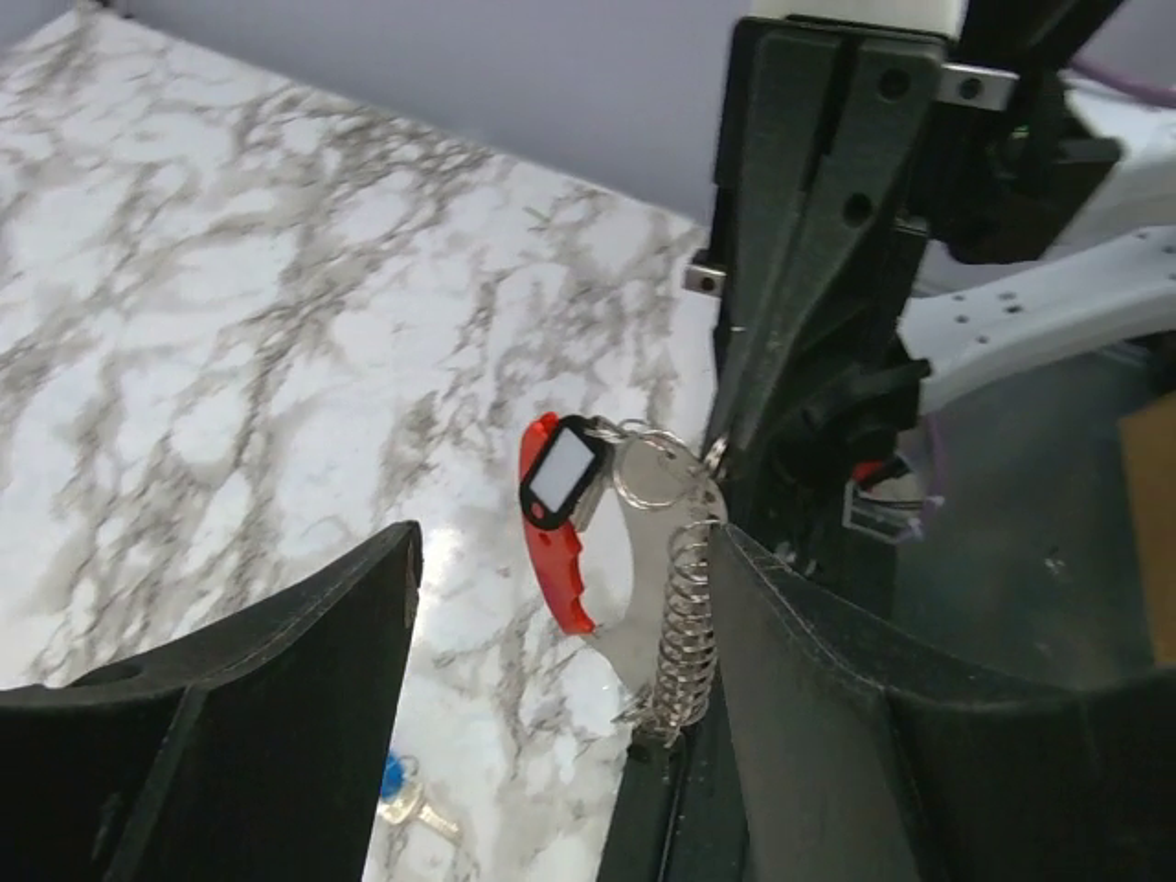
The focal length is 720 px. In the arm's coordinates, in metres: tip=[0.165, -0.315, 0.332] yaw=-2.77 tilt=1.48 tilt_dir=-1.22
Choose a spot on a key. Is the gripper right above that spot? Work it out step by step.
Key: pixel (403, 796)
Where the gripper would land: (479, 795)
Error right in the picture ≈ -0.042 m
Error up in the picture ≈ -0.002 m
Picture right, in the arm's axes = (cos(yaw), sin(yaw)) = (cos(-2.77), sin(-2.77)) = (-0.932, -0.363)
Picture up, in the arm's axes = (-sin(yaw), cos(yaw)) = (0.363, -0.932)
Move = error right × picture right + error up × picture up = -0.042 × (-0.932, -0.363) + (-0.002) × (0.363, -0.932) = (0.038, 0.017) m
New position = tip + move = (0.165, -0.315) + (0.038, 0.017) = (0.203, -0.298) m
Length of the move = √(0.038² + 0.017²) = 0.042 m
Lined up (within 0.02 m)? 0.042 ≥ 0.02, so no
